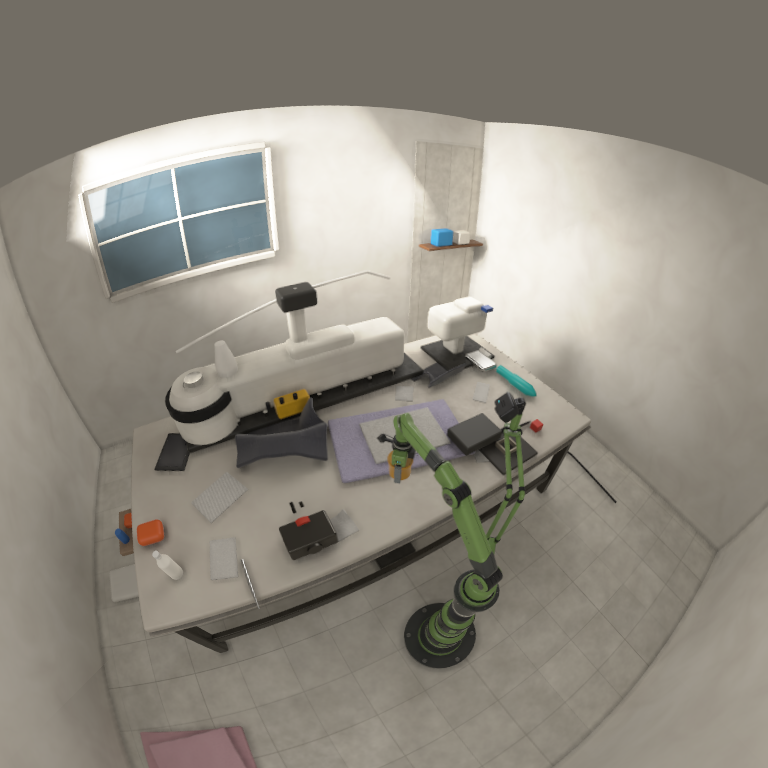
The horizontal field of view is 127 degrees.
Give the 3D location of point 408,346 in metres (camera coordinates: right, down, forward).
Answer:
(0.186, -0.285, 2.619)

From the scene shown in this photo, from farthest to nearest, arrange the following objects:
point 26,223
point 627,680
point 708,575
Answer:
1. point 708,575
2. point 26,223
3. point 627,680

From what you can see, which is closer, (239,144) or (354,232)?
(239,144)

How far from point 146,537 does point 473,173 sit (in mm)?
3946

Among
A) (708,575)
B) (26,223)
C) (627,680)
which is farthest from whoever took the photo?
(708,575)

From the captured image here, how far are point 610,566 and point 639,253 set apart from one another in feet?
7.588

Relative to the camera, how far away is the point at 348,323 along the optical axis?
3382 millimetres

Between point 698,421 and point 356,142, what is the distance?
138.26 inches

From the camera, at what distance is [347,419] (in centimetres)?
194.7

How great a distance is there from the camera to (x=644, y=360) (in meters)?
2.223

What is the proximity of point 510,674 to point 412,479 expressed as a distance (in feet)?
4.452

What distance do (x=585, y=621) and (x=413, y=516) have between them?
1.487 m

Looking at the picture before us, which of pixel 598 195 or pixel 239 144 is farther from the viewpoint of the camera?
pixel 598 195

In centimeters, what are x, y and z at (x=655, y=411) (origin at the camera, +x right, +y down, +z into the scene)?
(222.0, 22.5, 222.2)

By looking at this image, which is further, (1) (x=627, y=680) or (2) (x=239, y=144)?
(2) (x=239, y=144)

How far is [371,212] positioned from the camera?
2.821m

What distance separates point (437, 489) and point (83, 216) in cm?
291.8

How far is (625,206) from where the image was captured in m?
1.931

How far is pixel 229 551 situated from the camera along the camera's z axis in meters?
1.292

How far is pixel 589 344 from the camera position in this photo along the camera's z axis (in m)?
2.689

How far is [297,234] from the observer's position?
2.622 m

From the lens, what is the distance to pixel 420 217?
3068 millimetres

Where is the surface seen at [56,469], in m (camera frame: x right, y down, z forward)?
(-2.445, 0.638, 1.707)
